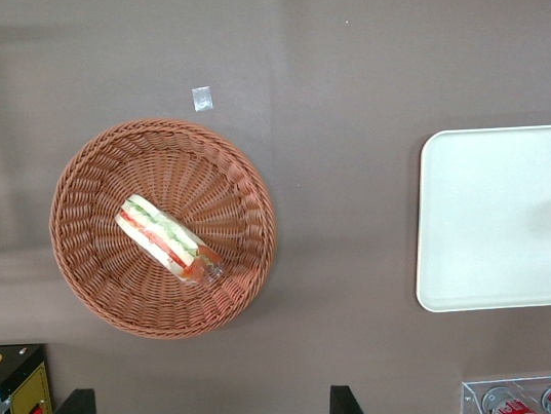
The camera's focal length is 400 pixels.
Q: To move the sandwich at (167, 240) onto the spot where the basket at (94, 273) is, which way and how far in camera left/right, up/down and forward/back? (in centimeters)
A: 12.0 centimetres to the left, 4.5 centimetres down, 8.7 centimetres forward
Q: is the basket at (94, 273) more than 74 centimetres across
Write 1 for yes and 0 for no.
A: 0
